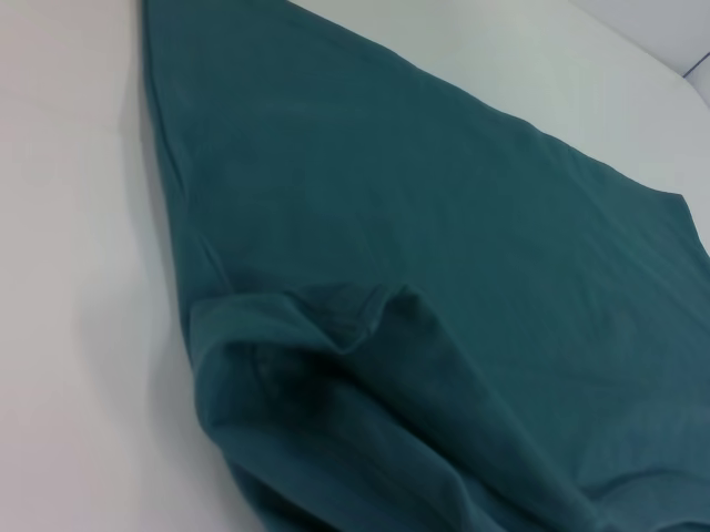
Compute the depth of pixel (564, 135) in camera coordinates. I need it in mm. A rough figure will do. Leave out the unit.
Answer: 599
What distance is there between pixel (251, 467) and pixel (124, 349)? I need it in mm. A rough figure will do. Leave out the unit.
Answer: 59
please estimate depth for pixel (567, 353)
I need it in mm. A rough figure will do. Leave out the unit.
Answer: 388
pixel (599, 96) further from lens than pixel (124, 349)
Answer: Yes
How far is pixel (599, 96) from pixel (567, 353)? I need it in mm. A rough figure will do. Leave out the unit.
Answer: 441
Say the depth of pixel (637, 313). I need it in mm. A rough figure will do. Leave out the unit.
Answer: 469
